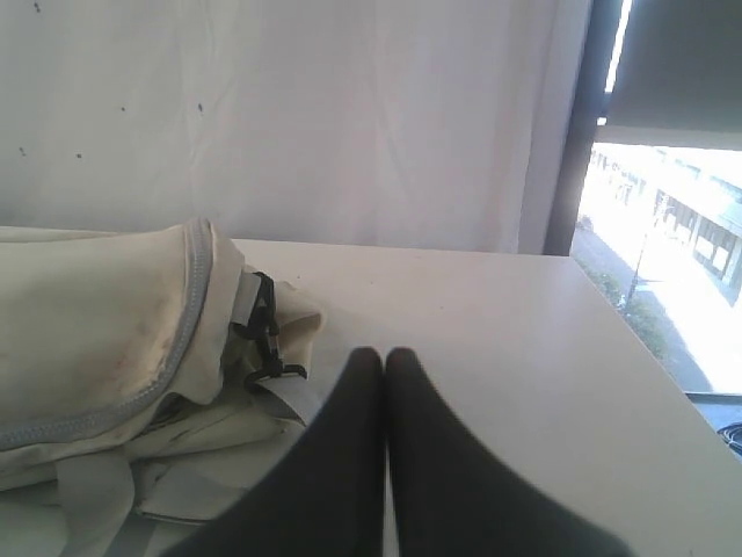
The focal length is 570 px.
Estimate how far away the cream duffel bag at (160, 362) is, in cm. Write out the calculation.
Real size ≈ 19.2 cm
Opposite edges: (160, 231), (160, 518)
Apparent size = 518 − 231 = 287 px
Distance from the camera = focal length × real size / apparent size = 570 × 19.2 / 287 = 38.1 cm
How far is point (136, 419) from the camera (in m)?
0.357
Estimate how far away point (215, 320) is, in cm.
38.0
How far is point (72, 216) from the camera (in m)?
0.781
